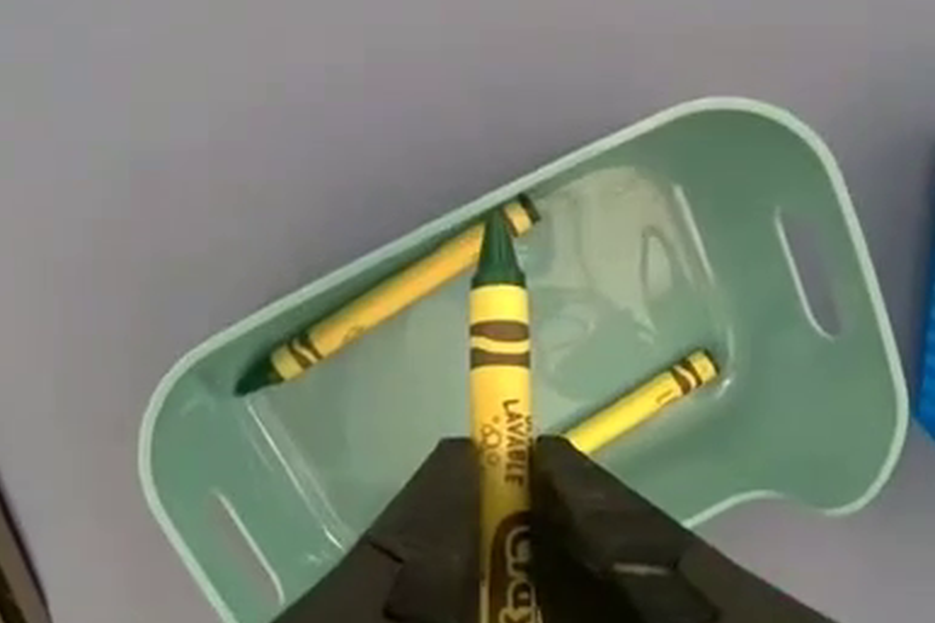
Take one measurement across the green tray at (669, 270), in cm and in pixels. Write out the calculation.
Physical span ≈ 15.5 cm
Opposite edges: (142, 430), (876, 286)
Apparent span = √((876 - 142)² + (430 - 286)²) = 748 px
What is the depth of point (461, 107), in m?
0.204
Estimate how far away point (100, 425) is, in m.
0.220
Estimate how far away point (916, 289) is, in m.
0.229
